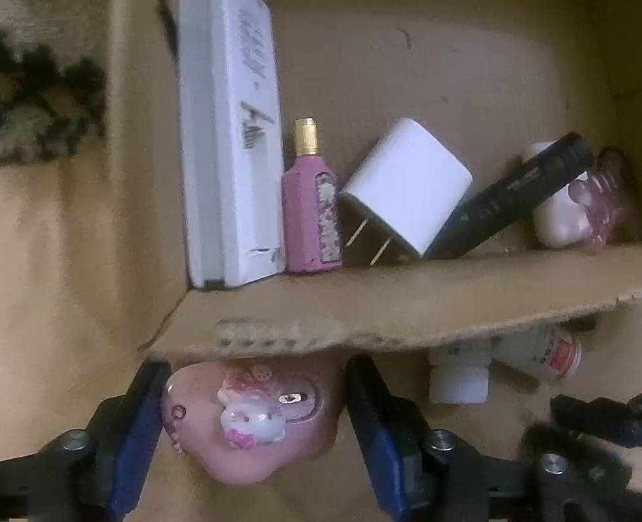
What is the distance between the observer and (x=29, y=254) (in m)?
0.143

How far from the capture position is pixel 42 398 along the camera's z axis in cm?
12.8

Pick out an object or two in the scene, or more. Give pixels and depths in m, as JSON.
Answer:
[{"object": "perfume bottle", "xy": [311, 199], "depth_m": 0.150}, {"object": "white charger", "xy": [406, 186], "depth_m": 0.152}, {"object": "cardboard box", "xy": [393, 296], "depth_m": 0.106}]

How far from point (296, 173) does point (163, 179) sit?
0.215 ft

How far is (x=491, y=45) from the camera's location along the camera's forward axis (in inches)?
7.25

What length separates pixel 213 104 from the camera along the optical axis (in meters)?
0.118

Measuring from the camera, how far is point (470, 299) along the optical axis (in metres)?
0.100

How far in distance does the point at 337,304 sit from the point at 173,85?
8.2cm

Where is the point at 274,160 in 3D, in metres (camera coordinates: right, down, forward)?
(-0.017, -0.038, 0.147)

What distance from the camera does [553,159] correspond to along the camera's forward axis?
0.515ft

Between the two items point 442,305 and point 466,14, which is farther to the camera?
point 466,14

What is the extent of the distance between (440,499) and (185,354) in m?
0.055

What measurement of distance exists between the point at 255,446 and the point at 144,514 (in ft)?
0.258

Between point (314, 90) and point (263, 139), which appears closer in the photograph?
point (263, 139)

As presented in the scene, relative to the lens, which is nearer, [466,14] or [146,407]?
[146,407]

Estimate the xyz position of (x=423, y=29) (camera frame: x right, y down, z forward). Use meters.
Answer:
(0.056, -0.116, 0.175)

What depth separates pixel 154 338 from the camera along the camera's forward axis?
2.78 inches

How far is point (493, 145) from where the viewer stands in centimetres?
18.4
